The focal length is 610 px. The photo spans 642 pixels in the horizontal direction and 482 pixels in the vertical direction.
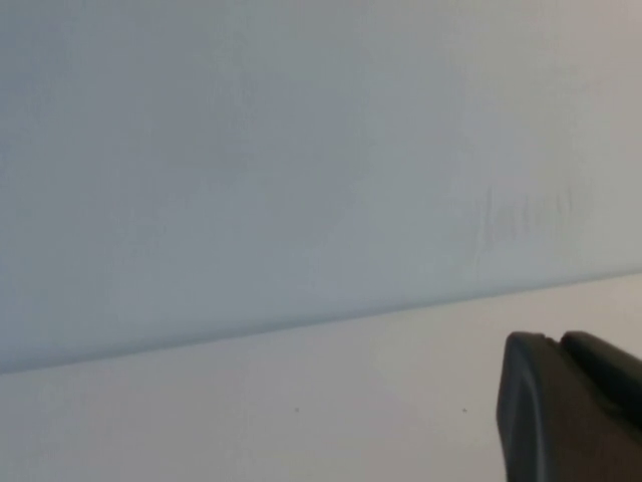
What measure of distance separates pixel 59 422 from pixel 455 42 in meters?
0.548

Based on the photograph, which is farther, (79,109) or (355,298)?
(355,298)

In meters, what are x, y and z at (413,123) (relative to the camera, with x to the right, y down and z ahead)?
(0.107, -0.136, 0.655)

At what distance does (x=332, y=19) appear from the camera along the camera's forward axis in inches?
23.56

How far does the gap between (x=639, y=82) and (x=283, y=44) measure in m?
0.403

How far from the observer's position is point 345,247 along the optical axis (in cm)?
69.9

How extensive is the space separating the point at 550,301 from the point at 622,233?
0.414 ft

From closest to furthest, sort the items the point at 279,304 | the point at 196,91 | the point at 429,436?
the point at 429,436, the point at 196,91, the point at 279,304

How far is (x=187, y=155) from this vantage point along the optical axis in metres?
0.625

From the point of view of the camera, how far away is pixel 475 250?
0.732m

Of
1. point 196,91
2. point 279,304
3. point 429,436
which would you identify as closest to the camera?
point 429,436

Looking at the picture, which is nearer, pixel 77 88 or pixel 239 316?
pixel 77 88

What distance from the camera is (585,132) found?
27.41 inches

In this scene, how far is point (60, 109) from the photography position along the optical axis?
23.10 inches

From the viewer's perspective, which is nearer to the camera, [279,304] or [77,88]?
[77,88]

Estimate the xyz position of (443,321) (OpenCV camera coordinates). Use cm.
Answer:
(15.5, 8.7, 72.8)

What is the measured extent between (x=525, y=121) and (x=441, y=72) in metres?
0.115

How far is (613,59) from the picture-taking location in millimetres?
669

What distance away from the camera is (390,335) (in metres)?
0.706

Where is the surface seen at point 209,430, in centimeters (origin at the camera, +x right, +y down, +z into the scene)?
(-9.6, 16.5, 55.6)

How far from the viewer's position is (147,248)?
2.154 ft

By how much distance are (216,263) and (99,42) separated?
251 millimetres

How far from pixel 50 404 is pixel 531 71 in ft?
2.019
